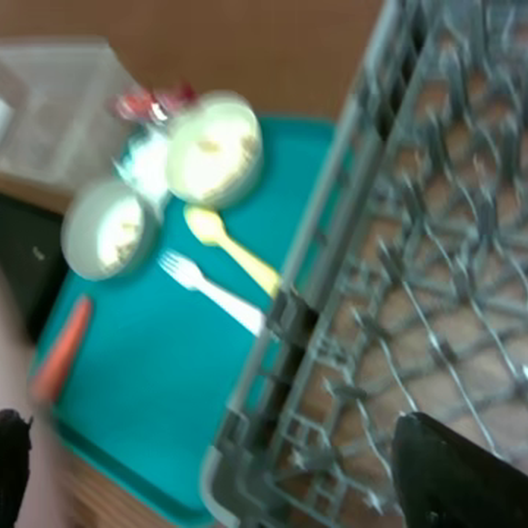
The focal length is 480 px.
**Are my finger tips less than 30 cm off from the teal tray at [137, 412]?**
no

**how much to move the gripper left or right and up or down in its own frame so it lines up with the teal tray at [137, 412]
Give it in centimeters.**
Go 7.9 cm to the left and 28.0 cm down.

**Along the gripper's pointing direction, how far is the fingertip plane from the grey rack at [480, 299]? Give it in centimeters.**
24.5 cm or so.

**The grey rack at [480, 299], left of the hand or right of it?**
Easy: right.

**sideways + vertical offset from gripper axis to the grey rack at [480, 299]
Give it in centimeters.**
The sideways and vertical offset from the gripper's axis to the grey rack at [480, 299] is 20.4 cm to the right and 10.4 cm down.

